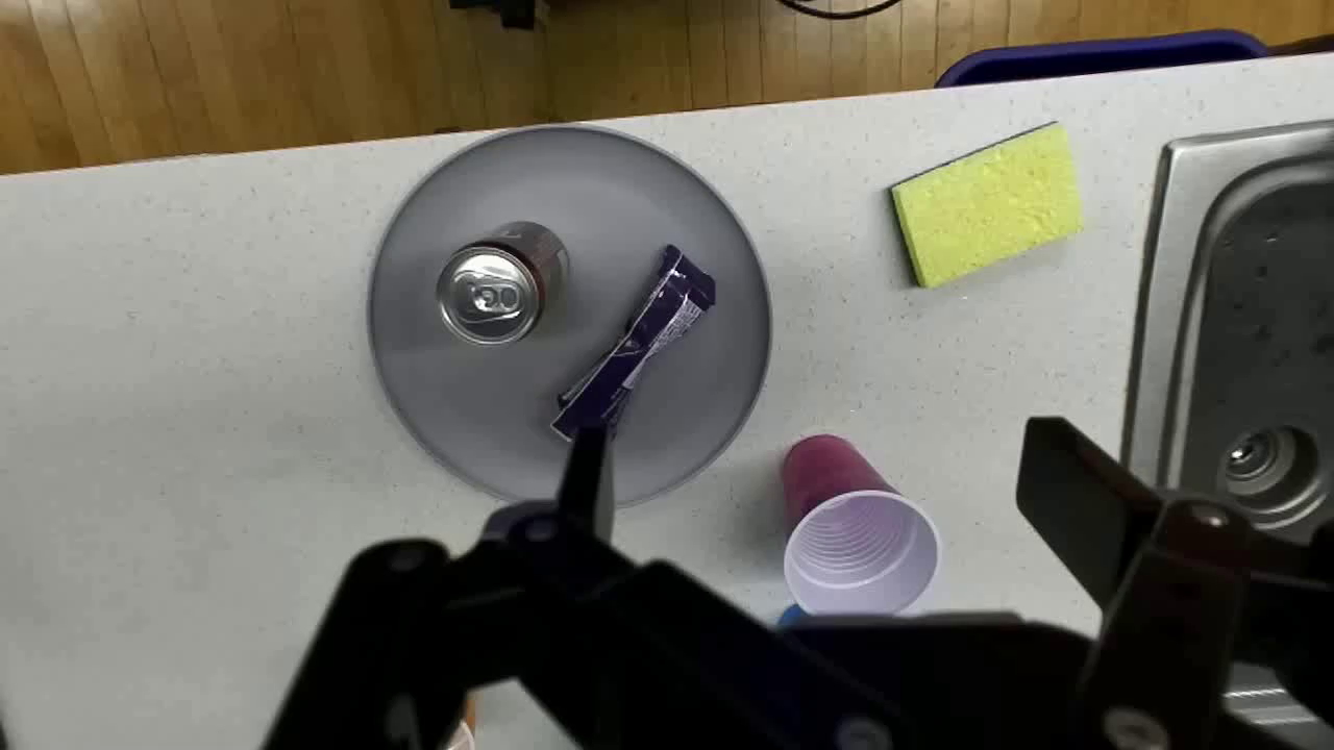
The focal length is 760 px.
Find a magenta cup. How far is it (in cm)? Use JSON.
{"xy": [863, 543], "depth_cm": 50.3}
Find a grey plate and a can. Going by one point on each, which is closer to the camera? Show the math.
Grey plate: at (581, 180), depth ≈ 48.1 cm
Can: at (507, 272), depth ≈ 39.4 cm
Comparison: 39.4 < 48.1
Closer: can
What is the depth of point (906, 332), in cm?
52.0
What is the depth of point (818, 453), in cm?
51.1
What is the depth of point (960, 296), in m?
0.51
